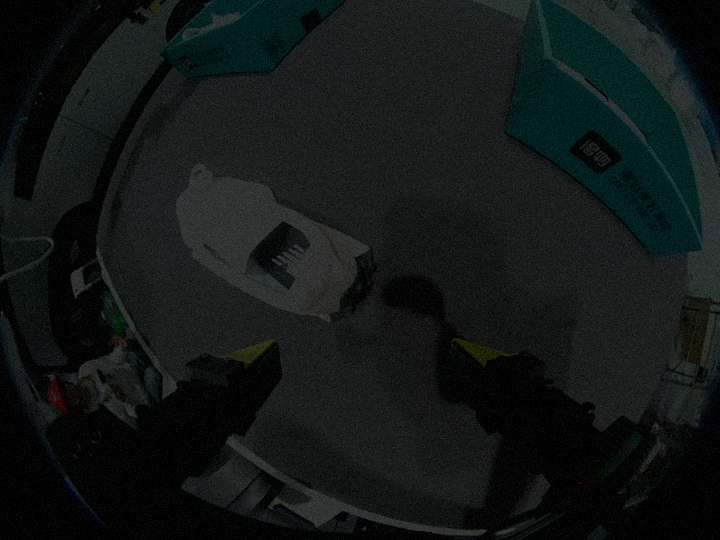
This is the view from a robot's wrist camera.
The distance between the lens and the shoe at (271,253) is 23.1 centimetres.
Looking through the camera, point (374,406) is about 24.9 centimetres away.
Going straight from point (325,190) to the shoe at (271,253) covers 10.2 centimetres.
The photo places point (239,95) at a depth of 32.3 centimetres.
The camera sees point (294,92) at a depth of 29.8 centimetres.
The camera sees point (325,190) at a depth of 27.7 centimetres.
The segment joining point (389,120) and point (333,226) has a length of 15.6 centimetres.
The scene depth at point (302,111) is 29.2 centimetres.
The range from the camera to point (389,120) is 26.8 centimetres.
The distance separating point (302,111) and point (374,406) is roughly 40.8 centimetres.
